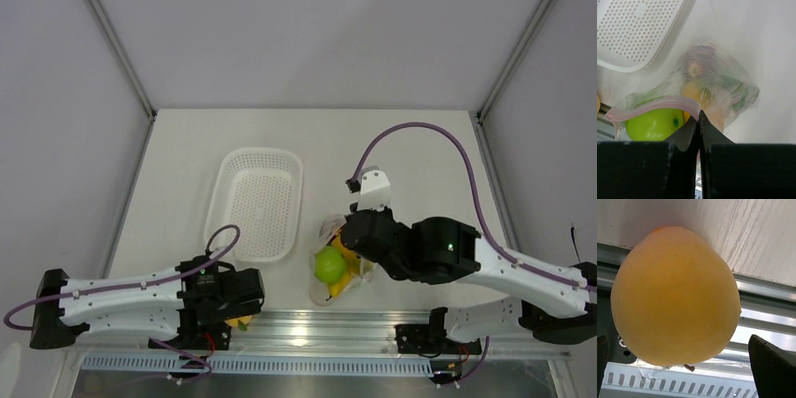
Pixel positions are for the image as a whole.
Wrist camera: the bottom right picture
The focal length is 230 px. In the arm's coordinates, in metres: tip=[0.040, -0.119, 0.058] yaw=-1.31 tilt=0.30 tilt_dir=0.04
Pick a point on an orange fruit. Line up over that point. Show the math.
Orange fruit: pixel (675, 295)
Going straight down, the gripper lands at: (676, 335)
Error right in the image ≈ -0.001 m
Error up in the image ≈ 0.040 m
Image right, in the arm's axes = (cos(yaw), sin(yaw)) = (cos(-1.31), sin(-1.31)) = (0.258, -0.966)
Image up, in the arm's axes = (-sin(yaw), cos(yaw)) = (0.966, 0.258)
Move = error right · image right + error up · image up = -0.001 · (0.258, -0.966) + 0.040 · (0.966, 0.258) = (0.038, 0.011) m
Target = tip + move = (0.040, -0.119) + (0.038, 0.011) = (0.078, -0.108) m
Distance to move = √(0.038² + 0.011²) = 0.040 m
Already lined up (within 0.02 m)? 0.040 ≥ 0.02, so no
